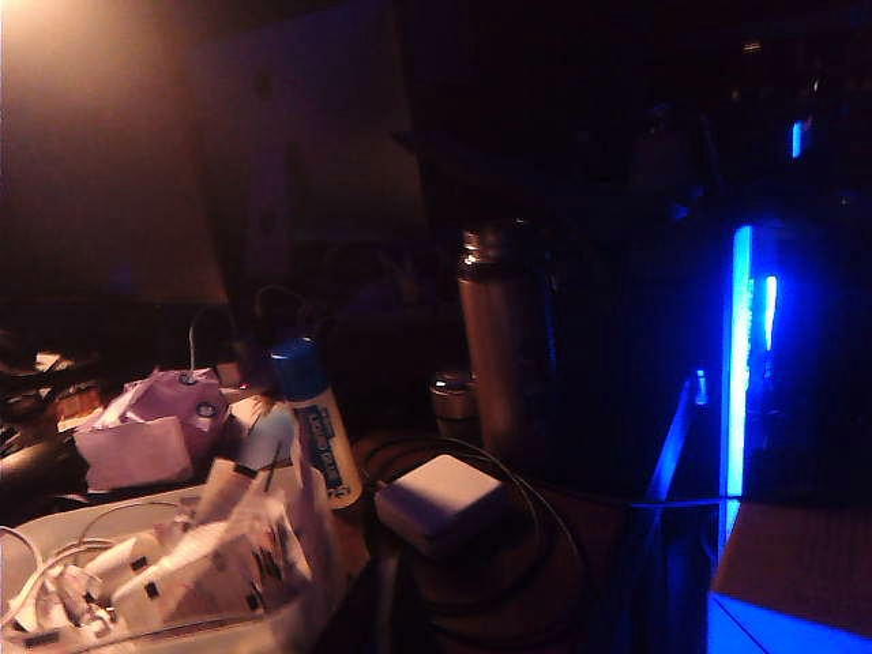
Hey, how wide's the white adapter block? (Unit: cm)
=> About 9.3 centimetres
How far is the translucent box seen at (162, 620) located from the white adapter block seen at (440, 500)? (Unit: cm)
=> About 20.5 centimetres
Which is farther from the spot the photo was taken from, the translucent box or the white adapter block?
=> The white adapter block
